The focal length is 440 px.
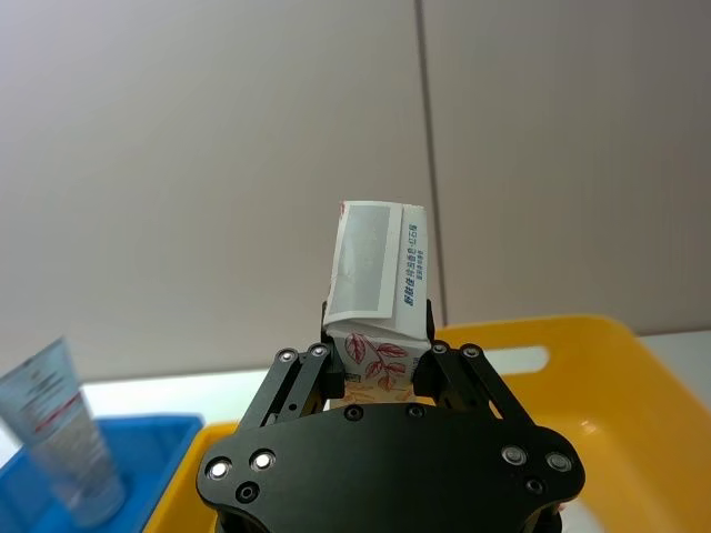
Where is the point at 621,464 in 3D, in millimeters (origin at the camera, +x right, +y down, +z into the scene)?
(223, 169, 365)

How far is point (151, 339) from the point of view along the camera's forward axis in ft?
1.80

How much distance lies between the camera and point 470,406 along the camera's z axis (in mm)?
135

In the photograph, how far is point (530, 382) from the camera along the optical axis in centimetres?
40.6

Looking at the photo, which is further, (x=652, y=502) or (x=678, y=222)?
(x=678, y=222)

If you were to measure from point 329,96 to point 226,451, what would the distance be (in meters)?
0.38

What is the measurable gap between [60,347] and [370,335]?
12.86 inches

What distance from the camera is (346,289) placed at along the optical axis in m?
0.15

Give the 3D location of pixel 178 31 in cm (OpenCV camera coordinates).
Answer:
(-16.9, -22.0, 40.7)

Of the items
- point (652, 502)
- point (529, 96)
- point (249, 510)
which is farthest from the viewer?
point (529, 96)

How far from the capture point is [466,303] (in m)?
0.51

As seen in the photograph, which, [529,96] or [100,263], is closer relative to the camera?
[529,96]

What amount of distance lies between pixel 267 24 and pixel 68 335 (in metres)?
0.45

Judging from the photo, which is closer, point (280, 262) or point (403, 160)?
point (403, 160)

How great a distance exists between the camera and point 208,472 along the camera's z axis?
0.345 ft

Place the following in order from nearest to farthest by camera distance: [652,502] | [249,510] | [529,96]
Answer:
[249,510] → [652,502] → [529,96]

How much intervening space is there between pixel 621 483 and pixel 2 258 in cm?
67.6

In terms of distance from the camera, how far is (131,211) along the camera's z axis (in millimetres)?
475

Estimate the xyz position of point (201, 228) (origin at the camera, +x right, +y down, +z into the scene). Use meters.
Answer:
(-0.172, -0.041, 0.480)

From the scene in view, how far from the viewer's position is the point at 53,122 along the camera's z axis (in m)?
0.44

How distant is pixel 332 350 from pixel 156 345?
47.4 cm

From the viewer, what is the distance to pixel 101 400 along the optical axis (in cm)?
55.0

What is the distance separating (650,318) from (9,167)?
2.413 ft
